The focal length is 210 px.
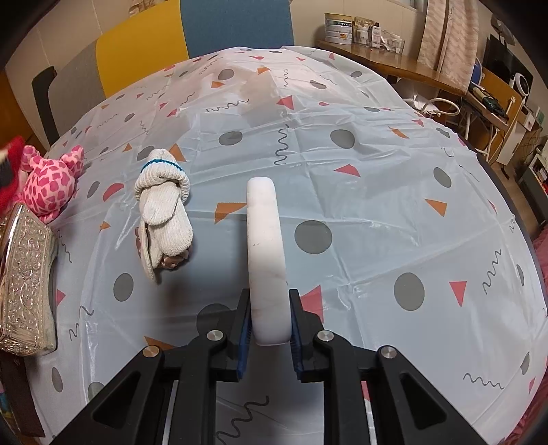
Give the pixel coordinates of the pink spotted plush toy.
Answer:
[51, 181]

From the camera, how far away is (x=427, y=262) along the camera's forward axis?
5.76 inches

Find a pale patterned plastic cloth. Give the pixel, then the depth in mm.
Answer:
(377, 205), 177 mm

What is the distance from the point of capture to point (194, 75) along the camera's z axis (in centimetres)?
32.4

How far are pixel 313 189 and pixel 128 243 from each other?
19.3cm

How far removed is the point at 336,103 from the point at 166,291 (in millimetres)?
328

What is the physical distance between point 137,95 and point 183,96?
266mm

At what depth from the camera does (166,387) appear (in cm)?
6.2

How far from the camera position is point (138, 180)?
0.511 ft

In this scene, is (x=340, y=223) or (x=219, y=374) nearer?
(x=219, y=374)

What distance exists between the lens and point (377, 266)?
0.15 m

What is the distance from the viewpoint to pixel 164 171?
0.513ft

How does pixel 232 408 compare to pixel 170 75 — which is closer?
pixel 232 408

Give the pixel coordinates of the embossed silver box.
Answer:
(24,274)

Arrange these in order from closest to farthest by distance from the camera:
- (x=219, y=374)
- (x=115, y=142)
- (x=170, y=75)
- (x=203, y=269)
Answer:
(x=219, y=374) → (x=203, y=269) → (x=115, y=142) → (x=170, y=75)

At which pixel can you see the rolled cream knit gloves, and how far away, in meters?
(164,205), 0.144 meters

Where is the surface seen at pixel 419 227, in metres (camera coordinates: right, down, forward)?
(0.142, -0.011, 0.163)

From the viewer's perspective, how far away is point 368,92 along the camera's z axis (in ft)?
1.07

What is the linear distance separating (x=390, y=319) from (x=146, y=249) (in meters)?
0.19

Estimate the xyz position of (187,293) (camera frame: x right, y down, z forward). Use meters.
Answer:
(-0.065, 0.043, 0.154)

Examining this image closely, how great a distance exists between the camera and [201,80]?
29.6 cm

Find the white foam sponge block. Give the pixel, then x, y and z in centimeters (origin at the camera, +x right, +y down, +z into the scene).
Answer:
(265, 246), at (-0.2, 0.4, 10.4)
